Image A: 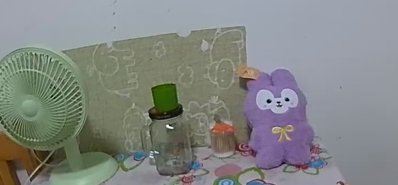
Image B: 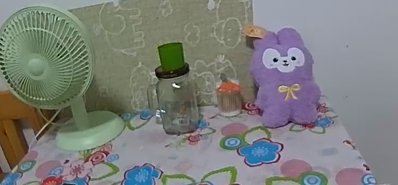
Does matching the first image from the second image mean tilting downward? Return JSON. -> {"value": "no"}
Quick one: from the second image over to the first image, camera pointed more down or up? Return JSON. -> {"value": "up"}
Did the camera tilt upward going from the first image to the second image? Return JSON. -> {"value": "no"}
